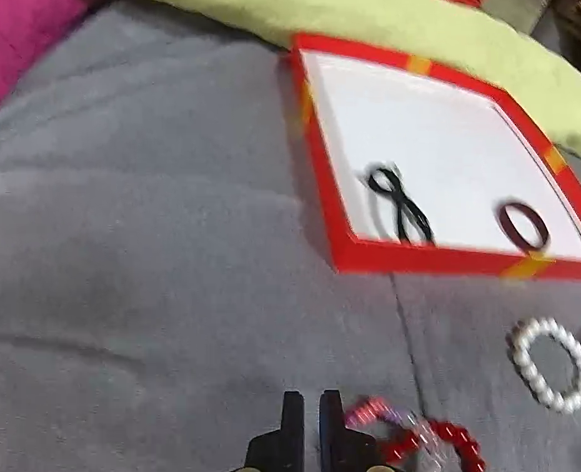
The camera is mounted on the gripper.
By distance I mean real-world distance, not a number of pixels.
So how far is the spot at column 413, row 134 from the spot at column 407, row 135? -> 0.9 centimetres.
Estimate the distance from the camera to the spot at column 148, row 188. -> 20.7 centimetres.
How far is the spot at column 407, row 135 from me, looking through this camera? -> 30.4 centimetres.
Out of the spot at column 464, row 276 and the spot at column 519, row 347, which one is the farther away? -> The spot at column 464, row 276.
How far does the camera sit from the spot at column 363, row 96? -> 33.1 centimetres.
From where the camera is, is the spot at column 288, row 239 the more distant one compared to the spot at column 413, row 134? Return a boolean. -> False
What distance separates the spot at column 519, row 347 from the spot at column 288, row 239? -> 14.7 centimetres.
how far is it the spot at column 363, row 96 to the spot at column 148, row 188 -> 21.5 centimetres.
